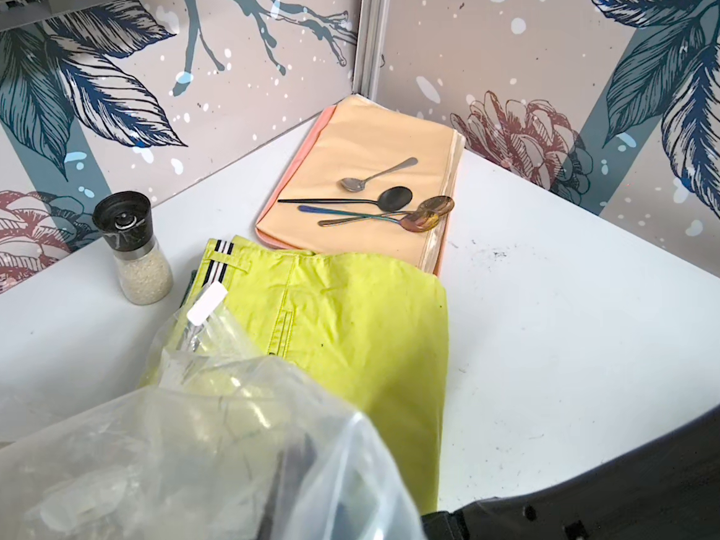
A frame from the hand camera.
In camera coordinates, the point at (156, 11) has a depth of 20.1 inches.
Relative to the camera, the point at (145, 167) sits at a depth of 24.0 inches.
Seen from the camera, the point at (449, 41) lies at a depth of 30.2 inches.
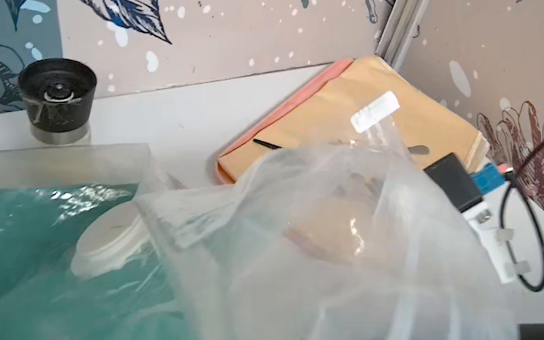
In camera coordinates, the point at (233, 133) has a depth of 24.7 inches.
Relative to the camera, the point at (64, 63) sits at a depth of 17.3 inches.
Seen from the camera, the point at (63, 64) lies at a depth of 17.3 inches.
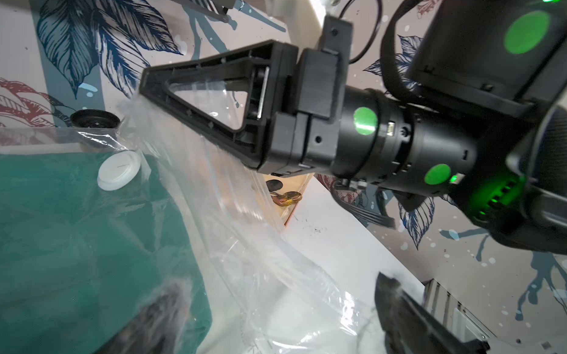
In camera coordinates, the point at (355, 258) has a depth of 21.0 inches.
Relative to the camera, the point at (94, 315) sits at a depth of 6.8 inches.
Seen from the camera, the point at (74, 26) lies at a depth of 14.6 inches.
